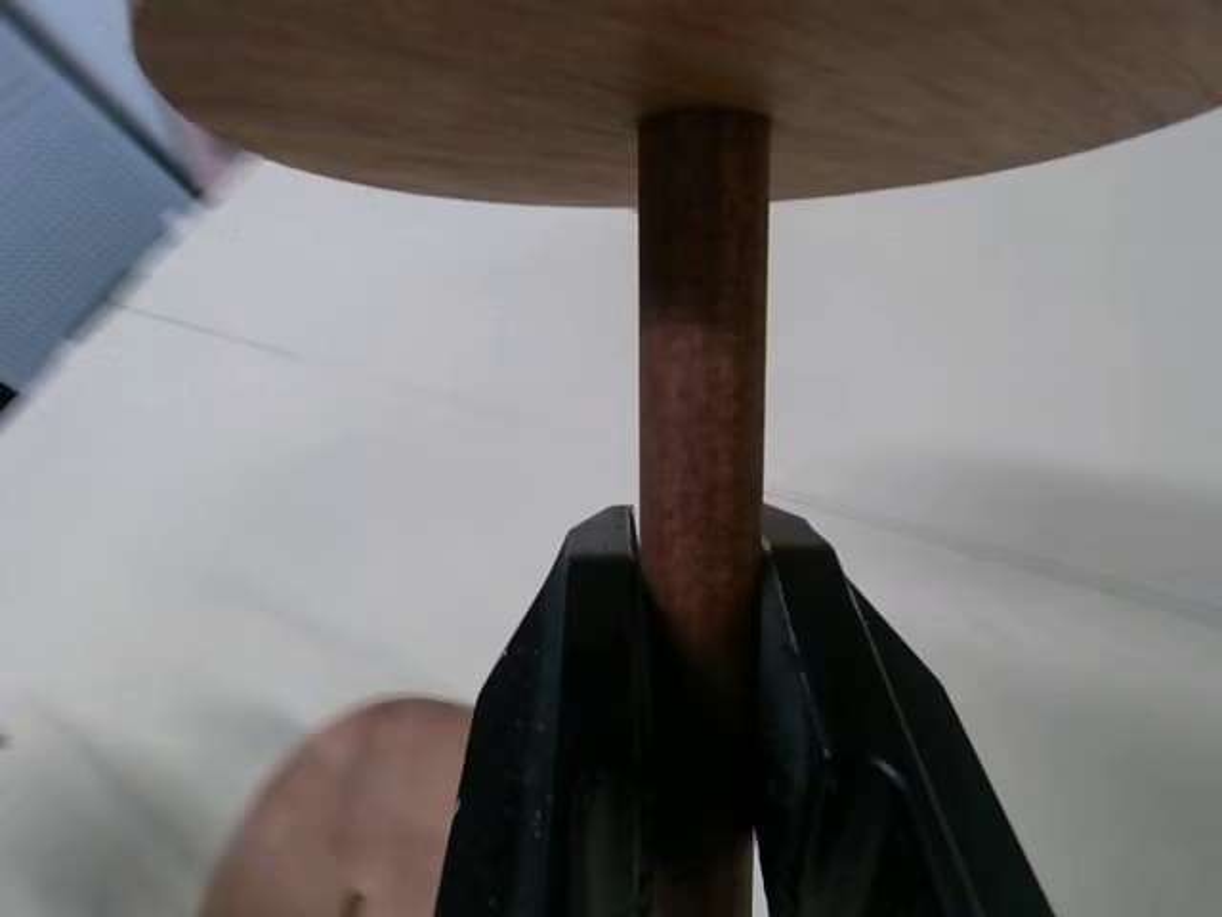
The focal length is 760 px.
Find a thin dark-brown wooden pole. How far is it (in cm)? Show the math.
Position in the image: (701, 157)
Edge pixels: (640, 512), (760, 512)
Span in the image = 760 - 640 = 120 px
Real span ≈ 1.1 cm
Depth = focal length · real span / span in the image = 760 · 1.1 / 120 = 7.0 cm
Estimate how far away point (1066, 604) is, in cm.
21.7
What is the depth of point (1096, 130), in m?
0.080
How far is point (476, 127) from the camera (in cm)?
7.6
